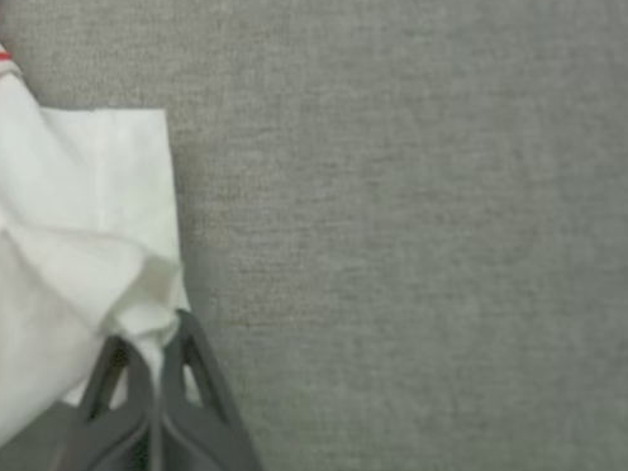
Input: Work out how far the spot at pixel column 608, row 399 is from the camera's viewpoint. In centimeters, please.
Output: 14.7 centimeters.
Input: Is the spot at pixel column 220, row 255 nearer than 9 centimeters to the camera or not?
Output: No.
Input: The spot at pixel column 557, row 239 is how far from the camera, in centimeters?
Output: 16.2 centimeters.
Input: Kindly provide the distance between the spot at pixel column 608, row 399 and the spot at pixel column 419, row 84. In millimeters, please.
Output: 88 millimeters.
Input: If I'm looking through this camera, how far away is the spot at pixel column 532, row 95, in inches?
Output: 7.0 inches.
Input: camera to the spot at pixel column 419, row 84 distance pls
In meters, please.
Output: 0.178 meters.
